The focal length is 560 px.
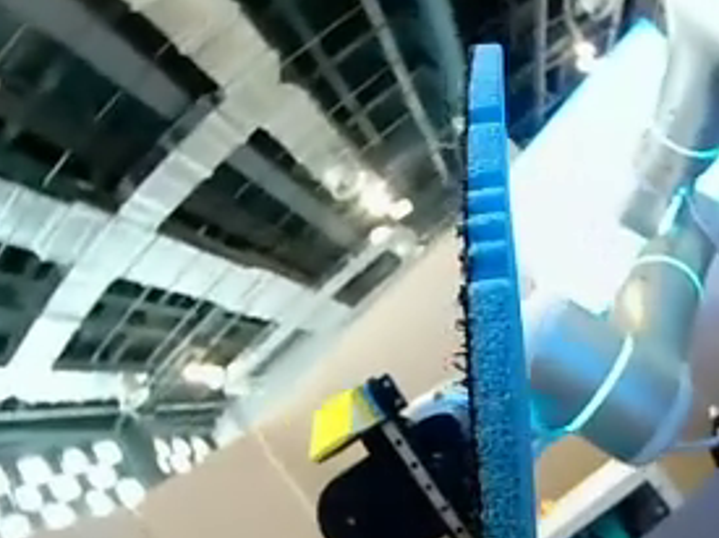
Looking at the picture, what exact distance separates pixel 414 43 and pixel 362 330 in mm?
4175

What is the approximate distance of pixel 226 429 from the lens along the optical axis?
7415 mm

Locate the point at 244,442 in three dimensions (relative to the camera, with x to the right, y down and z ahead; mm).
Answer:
(-636, 866, 2785)

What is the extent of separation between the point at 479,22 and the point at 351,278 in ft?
11.685

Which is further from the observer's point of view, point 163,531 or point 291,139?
point 291,139

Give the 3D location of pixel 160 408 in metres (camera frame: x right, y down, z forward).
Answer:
(-2.816, 1.716, 7.151)

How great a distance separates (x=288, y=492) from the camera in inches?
105.96

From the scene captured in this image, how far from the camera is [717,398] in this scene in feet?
6.001

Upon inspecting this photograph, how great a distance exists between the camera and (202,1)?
372.0 cm

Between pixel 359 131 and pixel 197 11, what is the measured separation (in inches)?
114.70

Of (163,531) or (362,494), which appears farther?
(163,531)

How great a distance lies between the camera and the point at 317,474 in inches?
105.62

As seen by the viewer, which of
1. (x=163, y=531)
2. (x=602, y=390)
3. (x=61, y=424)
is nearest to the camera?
(x=602, y=390)

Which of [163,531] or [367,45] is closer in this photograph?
[163,531]

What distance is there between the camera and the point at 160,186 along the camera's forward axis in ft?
15.675

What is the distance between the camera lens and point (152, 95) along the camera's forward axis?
14.760 feet

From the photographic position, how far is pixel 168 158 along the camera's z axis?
15.215 feet

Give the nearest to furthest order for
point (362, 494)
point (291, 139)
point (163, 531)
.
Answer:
point (362, 494)
point (163, 531)
point (291, 139)

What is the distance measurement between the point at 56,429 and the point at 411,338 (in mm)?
5418

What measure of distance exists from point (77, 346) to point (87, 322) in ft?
1.280

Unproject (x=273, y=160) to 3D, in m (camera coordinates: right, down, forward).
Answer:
(-0.949, -1.159, 5.785)

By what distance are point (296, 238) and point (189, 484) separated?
4716 mm

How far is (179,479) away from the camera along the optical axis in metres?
2.488
